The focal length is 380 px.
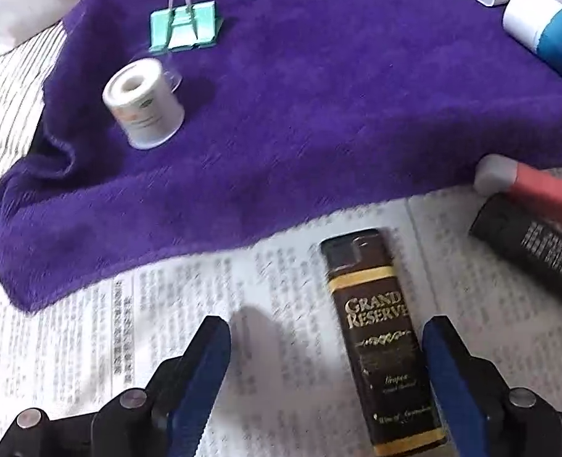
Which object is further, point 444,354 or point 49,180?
point 49,180

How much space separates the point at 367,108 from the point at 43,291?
0.166 meters

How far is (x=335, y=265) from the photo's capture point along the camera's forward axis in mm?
126

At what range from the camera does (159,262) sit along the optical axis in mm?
146

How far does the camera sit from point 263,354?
12.4 centimetres

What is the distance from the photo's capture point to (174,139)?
0.169 metres

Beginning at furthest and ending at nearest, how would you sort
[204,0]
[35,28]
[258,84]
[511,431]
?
[35,28] → [204,0] → [258,84] → [511,431]

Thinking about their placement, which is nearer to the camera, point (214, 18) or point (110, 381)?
point (110, 381)

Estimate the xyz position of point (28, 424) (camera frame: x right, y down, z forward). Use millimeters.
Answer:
(-60, 44, 64)

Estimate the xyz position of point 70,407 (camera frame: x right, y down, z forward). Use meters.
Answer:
(-0.087, 0.071, 0.123)

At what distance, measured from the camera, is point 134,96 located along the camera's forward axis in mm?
145

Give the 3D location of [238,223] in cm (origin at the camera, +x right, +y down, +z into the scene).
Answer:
(-1.5, -0.2, 13.2)

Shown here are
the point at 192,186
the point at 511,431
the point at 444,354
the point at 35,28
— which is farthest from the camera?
the point at 35,28

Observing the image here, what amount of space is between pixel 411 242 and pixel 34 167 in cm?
15.6

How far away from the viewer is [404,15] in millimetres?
191

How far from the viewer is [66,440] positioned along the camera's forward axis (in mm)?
67

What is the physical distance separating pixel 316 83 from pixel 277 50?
0.036 metres

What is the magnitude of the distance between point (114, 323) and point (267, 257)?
0.068 m

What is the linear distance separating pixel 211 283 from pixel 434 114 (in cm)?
9.8

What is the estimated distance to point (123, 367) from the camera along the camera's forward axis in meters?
0.129

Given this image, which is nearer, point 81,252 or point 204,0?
point 81,252

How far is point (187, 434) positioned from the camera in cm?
7.7

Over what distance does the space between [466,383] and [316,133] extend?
3.29 inches
